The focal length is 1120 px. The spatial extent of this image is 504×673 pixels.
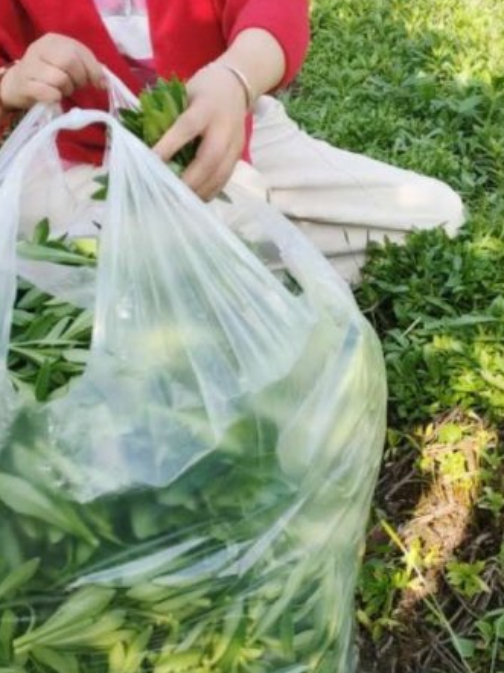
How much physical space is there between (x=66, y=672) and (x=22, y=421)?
0.85 ft

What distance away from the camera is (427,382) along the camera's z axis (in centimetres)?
240

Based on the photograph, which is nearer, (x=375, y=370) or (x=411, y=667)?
(x=375, y=370)

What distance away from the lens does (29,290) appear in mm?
1473

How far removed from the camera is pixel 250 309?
130cm

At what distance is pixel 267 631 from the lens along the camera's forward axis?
1.26 m

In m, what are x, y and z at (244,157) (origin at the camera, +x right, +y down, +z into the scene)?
(-0.02, -0.36, 2.24)

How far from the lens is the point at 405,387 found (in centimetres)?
240

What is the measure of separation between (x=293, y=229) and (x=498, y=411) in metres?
0.91

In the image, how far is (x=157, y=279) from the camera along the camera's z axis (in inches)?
50.1

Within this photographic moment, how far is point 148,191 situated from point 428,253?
148 centimetres

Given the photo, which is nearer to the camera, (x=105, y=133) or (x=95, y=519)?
(x=95, y=519)

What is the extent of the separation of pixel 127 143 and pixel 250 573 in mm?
527

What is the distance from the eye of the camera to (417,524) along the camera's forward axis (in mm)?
2237

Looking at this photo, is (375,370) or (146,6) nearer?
(375,370)

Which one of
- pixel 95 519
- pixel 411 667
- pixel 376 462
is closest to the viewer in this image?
pixel 95 519

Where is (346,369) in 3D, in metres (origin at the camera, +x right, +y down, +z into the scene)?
(0.11, 0.04, 1.37)

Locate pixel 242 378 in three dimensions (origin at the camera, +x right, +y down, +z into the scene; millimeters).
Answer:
(-11, 45, 1221)

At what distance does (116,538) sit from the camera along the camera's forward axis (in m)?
1.13

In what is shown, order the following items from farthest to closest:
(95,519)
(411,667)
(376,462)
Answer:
(411,667)
(376,462)
(95,519)

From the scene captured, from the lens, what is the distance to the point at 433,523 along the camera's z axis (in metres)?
2.23

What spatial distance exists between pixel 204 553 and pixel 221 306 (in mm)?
281

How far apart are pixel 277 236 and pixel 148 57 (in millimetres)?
851
